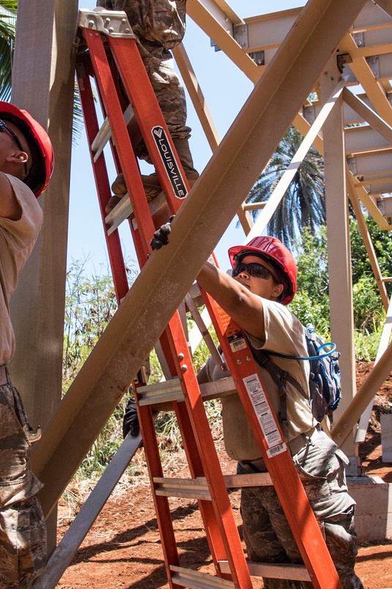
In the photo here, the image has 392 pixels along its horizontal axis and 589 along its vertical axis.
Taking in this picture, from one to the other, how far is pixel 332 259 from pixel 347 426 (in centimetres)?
137

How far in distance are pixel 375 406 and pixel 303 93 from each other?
13.9m

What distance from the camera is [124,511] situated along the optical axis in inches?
333

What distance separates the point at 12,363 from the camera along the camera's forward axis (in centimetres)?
265

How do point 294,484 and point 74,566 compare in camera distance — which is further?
point 74,566

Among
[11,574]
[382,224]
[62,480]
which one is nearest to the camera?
[11,574]

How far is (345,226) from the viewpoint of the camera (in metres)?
6.78

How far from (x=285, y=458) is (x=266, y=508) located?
1.86 feet

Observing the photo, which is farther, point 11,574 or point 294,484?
point 294,484

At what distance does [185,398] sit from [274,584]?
121 cm

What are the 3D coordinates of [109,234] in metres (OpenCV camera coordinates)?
(-0.36, -0.25, 3.28)

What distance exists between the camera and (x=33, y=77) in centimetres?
279

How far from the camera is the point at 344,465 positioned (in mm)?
3600

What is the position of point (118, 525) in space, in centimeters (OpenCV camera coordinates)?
(-78, 229, 805)

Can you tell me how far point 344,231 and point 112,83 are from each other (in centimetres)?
427

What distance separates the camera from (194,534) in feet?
25.3

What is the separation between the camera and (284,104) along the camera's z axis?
242 centimetres

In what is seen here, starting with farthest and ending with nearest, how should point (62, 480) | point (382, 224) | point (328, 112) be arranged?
point (382, 224)
point (328, 112)
point (62, 480)

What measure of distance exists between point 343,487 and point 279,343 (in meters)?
0.80

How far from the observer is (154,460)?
336cm

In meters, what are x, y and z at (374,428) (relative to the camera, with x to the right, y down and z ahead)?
(3.28, 2.45, 15.08)

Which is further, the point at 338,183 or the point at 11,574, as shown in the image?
the point at 338,183

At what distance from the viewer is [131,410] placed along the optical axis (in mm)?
3522
